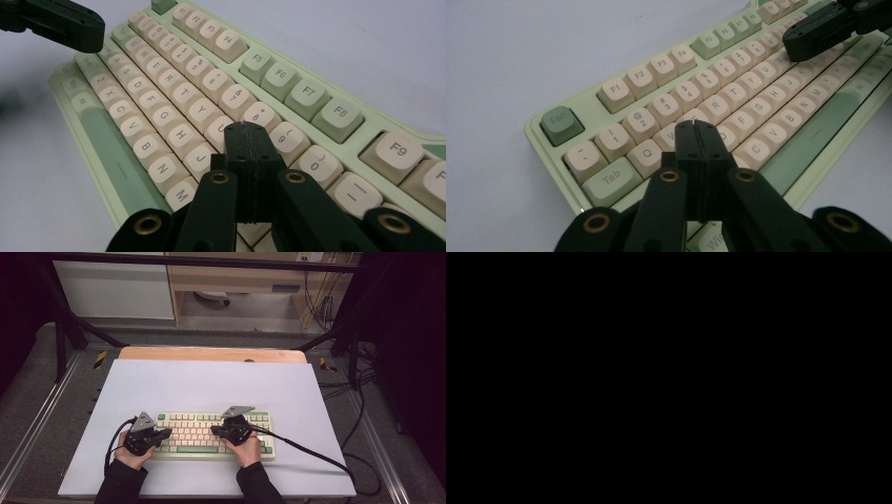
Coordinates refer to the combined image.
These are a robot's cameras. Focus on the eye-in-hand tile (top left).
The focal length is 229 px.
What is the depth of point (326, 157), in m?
0.10
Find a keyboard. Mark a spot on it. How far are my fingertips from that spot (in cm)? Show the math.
Where the fingertips would meet: pixel (240, 143), depth ≈ 11.2 cm
Keyboard: pixel (294, 83), depth ≈ 12.3 cm
Ahead = object depth - fingertip depth = 12.3 - 11.2 = 1.1 cm
Right of the fingertips ≈ 3.0 cm
Down from the fingertips ≈ -3.2 cm
Distance = sqrt(ahead^2 + right^2 + down^2) = sqrt(1.1^2 + 3.0^2 + (-3.2)^2) = 4.5 cm
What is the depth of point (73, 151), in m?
0.17
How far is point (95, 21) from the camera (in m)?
0.14
